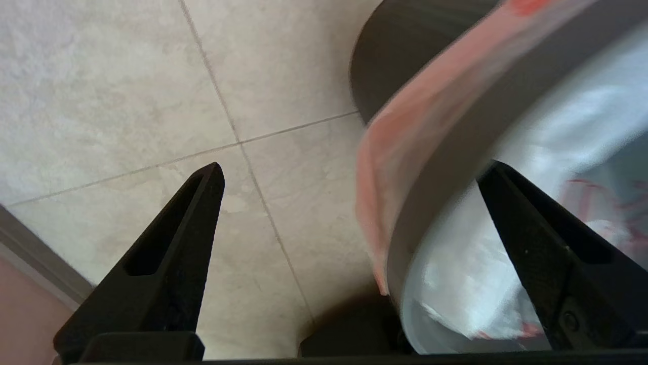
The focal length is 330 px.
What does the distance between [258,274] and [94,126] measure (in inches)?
12.78

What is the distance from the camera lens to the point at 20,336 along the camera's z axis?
399 millimetres

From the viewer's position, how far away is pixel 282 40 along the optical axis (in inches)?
13.96

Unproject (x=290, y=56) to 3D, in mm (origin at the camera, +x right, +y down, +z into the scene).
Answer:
(-36, -146, 366)

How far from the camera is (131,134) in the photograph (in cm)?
38.7

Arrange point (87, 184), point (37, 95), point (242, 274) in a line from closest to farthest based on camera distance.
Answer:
point (37, 95)
point (87, 184)
point (242, 274)

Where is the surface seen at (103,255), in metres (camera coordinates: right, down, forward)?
(-0.330, 0.104, 0.487)

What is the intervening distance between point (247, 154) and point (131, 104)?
142mm

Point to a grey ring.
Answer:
(455, 167)

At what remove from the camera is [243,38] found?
1.139 feet

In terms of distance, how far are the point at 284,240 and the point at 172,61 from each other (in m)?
0.300

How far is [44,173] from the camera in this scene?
39.8 cm

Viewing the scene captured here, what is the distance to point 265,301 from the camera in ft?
1.981

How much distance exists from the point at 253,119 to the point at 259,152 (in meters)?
0.046

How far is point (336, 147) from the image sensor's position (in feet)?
1.452

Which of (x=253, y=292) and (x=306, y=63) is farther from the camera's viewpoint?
(x=253, y=292)

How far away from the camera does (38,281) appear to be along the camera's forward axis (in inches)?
17.22
